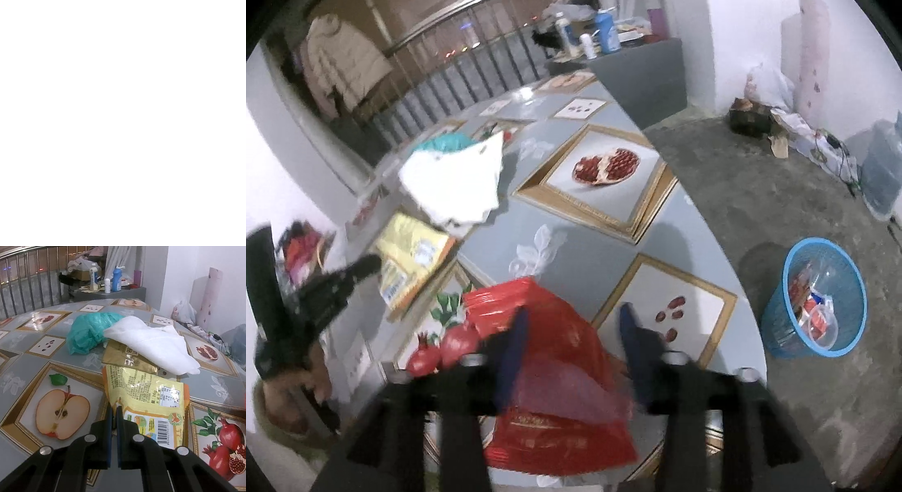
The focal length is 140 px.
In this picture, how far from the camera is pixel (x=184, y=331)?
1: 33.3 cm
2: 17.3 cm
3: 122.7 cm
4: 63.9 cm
1
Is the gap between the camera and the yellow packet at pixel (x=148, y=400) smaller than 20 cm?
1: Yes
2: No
1
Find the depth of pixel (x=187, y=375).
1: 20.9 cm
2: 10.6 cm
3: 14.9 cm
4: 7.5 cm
1
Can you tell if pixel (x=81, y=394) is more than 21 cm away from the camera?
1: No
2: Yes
1
